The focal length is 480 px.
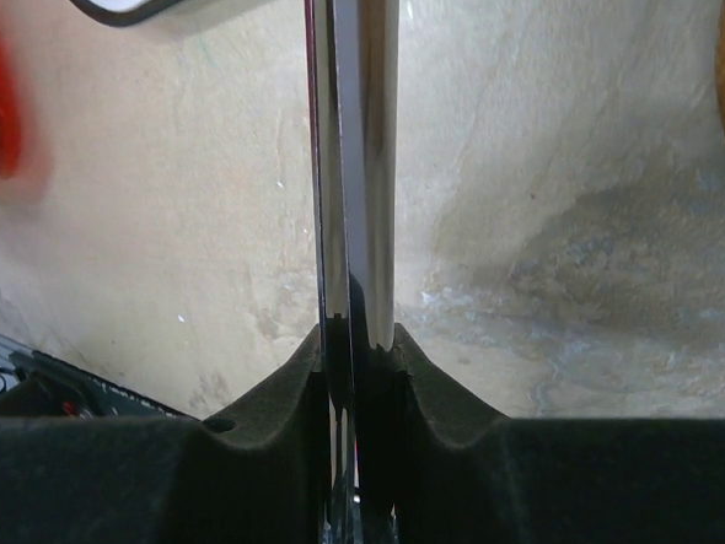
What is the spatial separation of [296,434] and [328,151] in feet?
0.167

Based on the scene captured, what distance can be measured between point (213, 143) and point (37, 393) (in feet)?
1.533

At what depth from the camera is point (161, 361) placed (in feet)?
1.119

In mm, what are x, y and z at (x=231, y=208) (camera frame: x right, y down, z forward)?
(-56, -27, 208)

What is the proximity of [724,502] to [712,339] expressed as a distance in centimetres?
11.2

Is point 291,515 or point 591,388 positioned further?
point 591,388

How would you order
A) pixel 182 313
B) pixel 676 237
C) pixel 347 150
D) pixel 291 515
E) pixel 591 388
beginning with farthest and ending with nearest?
pixel 182 313
pixel 591 388
pixel 676 237
pixel 347 150
pixel 291 515

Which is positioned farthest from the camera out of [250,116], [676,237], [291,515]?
[250,116]

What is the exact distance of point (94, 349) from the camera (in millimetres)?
418

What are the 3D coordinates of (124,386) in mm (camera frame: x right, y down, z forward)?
(-209, 100, 419)

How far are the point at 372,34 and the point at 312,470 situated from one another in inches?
2.99

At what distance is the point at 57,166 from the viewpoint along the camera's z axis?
0.285 m

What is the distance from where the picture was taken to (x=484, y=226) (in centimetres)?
14.3

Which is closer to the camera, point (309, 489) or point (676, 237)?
point (309, 489)

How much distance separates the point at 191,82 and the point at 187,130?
0.071 feet

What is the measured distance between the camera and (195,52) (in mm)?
176

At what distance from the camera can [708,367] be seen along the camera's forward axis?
125 mm

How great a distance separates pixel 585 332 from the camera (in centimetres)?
14.0

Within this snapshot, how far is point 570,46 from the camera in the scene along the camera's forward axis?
0.109 m

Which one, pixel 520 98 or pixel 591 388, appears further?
pixel 591 388

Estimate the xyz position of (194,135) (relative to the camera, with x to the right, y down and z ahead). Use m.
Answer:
(-0.069, -0.056, 0.199)

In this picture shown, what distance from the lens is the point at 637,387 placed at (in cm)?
13.9

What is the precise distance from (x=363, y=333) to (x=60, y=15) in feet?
0.705
